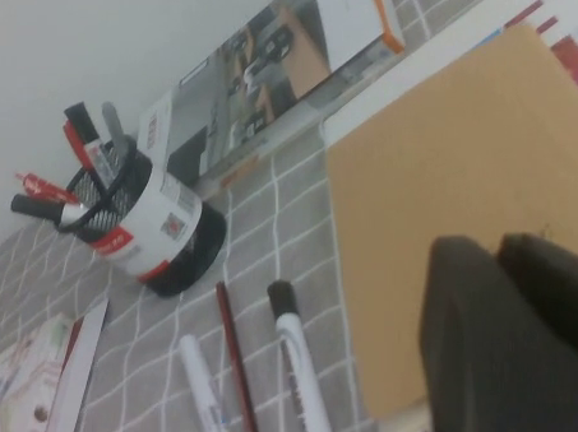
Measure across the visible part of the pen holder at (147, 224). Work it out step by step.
Actual size ≈ 11.9 cm
Edge pixels: (79, 170), (201, 273)
Apparent size = sqrt((201 - 79)^2 + (273 - 170)^2) = 160 px
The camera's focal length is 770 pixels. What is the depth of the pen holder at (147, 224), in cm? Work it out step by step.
Distance from the camera = focal length * actual size / apparent size = 770 * 11.9 / 160 = 57.3 cm
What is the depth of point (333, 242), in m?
0.463
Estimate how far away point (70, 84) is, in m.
0.863
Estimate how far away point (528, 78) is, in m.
0.391
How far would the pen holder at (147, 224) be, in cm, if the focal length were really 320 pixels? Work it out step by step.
Distance from the camera = focal length * actual size / apparent size = 320 * 11.9 / 160 = 23.8 cm
